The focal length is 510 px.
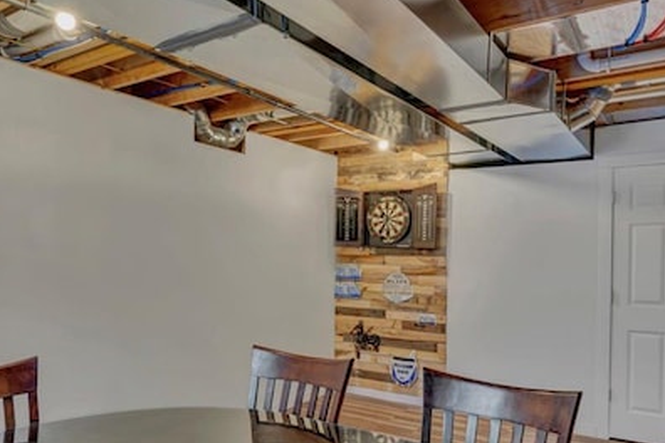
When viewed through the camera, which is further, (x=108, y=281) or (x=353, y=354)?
(x=353, y=354)

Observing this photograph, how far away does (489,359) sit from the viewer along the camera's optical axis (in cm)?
420

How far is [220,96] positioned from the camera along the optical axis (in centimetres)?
384

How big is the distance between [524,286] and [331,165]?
86.0 inches

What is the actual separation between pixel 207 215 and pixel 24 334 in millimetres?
1415

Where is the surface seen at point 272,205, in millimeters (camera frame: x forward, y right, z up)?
(4415, -494, 124)

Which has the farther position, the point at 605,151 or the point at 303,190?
the point at 303,190

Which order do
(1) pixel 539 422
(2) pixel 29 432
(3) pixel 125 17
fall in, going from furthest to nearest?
1. (3) pixel 125 17
2. (2) pixel 29 432
3. (1) pixel 539 422

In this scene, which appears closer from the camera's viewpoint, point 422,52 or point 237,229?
point 422,52

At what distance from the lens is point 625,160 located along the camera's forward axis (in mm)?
3723

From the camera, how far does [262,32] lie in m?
2.03

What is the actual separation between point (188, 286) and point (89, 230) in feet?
2.55

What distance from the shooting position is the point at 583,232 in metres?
3.84

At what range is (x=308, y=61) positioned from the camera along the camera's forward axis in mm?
2283

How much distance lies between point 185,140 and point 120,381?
1689 millimetres

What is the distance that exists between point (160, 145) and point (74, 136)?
22.0 inches

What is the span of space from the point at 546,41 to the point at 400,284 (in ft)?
9.23

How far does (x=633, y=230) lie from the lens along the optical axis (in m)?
3.67

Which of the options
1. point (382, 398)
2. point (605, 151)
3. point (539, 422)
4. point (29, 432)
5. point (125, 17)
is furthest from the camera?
point (382, 398)

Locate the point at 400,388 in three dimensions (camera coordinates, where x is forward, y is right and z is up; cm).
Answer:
(466, 65, -158)

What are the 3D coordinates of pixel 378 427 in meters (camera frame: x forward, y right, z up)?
(3.94, 0.37, -1.65)

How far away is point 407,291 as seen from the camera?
4744 mm

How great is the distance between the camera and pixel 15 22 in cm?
256
